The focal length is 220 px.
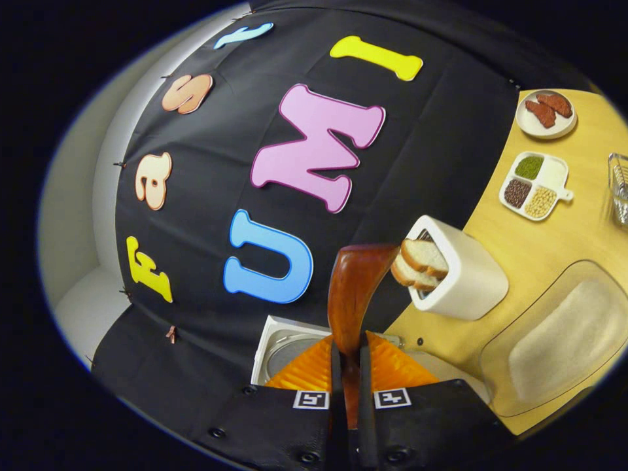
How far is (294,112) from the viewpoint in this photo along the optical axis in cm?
48.7

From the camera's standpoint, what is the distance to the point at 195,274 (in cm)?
72.9

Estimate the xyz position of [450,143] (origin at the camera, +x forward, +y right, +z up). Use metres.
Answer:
(0.444, 0.367, 0.300)

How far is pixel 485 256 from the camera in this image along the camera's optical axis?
0.305 meters

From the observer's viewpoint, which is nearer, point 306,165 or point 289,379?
point 289,379

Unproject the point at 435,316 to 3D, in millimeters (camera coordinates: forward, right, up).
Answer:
(442, 308, -244)

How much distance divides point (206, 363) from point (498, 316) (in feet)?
3.811

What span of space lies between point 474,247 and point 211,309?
0.906m

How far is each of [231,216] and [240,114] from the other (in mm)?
367

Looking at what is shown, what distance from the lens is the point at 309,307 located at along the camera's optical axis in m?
0.723

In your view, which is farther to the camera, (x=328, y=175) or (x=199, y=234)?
(x=199, y=234)

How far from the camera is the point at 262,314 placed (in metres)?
0.733

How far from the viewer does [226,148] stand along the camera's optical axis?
559mm

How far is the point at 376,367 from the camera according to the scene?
0.081 m

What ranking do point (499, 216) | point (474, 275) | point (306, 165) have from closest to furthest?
point (474, 275)
point (499, 216)
point (306, 165)

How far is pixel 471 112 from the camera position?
0.383 meters

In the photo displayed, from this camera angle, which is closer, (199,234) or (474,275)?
(474,275)

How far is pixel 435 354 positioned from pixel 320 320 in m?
0.447

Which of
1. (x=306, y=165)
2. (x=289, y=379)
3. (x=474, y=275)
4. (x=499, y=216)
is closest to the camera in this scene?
(x=289, y=379)

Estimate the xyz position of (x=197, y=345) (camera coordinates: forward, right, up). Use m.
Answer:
(0.748, -0.581, -0.565)

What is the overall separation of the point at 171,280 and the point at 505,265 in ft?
3.634

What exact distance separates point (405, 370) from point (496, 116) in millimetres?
780

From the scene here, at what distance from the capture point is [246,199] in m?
0.612
